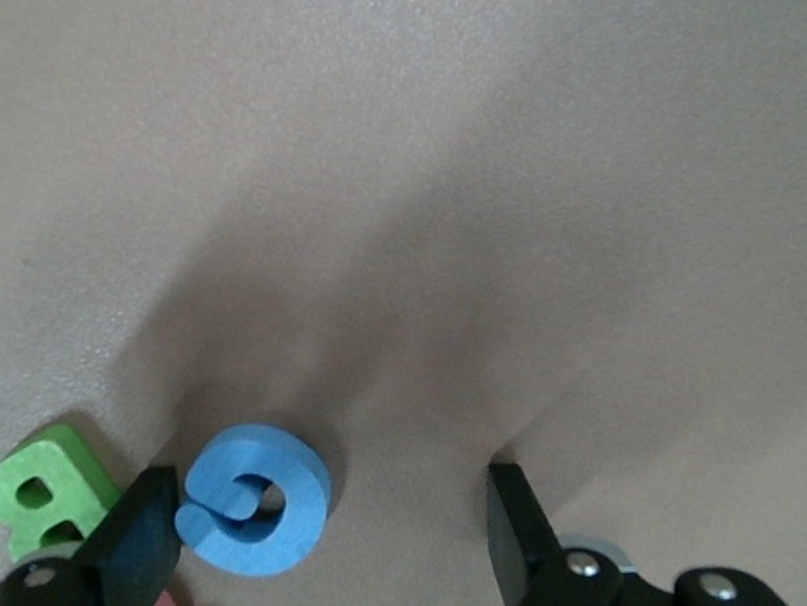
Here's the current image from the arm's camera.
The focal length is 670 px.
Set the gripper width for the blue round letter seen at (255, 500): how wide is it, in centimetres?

About 3.0 centimetres.

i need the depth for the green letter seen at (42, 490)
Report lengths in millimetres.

The green letter seen at (42, 490) sits about 145 millimetres away.

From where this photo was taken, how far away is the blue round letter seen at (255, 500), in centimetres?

It's about 14.2 centimetres away.

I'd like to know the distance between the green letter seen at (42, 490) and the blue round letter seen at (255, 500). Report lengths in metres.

About 0.048 metres.

